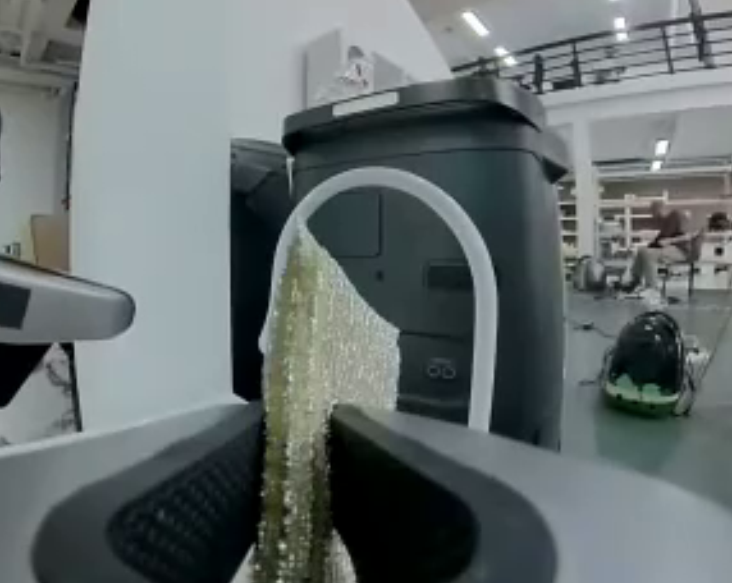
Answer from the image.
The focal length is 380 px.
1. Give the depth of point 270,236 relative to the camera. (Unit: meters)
Relative to the camera, point 270,236 sits at a depth of 1.04 meters.
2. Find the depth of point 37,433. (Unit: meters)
The distance from the camera to point 37,433 comes out to 0.64 meters.
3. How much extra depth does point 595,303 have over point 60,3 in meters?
With point 60,3 set to zero depth, point 595,303 sits at 2.29 meters.
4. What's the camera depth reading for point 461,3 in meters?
The camera sees point 461,3 at a depth of 4.34 meters.
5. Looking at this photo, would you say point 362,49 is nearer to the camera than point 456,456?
no
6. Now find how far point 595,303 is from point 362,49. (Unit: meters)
The distance from point 362,49 to point 595,303 is 3.48 meters.
